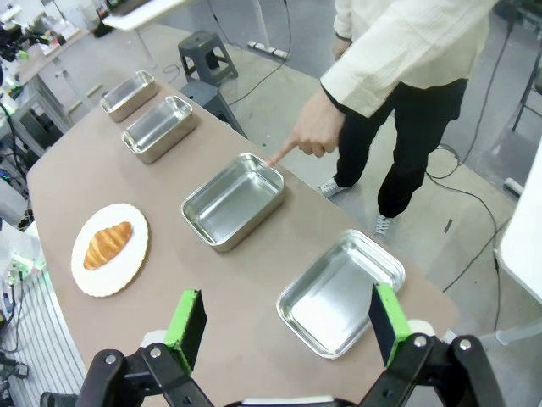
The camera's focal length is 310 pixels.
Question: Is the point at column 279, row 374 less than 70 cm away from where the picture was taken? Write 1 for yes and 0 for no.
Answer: 1

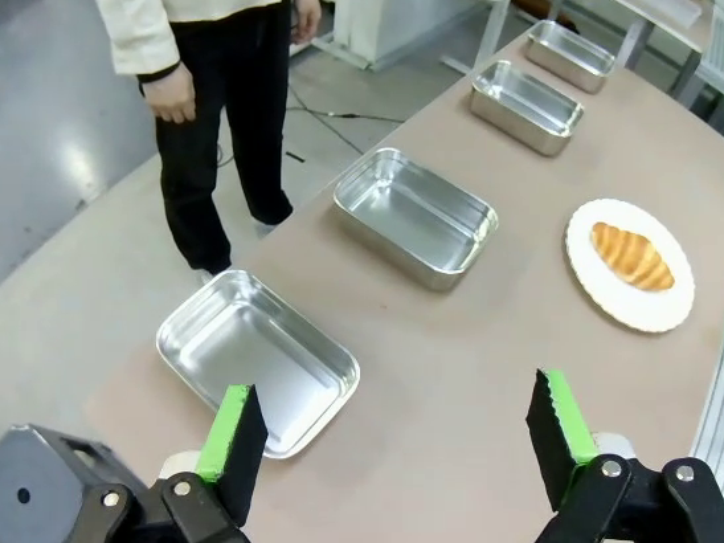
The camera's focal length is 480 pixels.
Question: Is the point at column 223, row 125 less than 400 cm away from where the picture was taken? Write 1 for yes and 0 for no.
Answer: 1

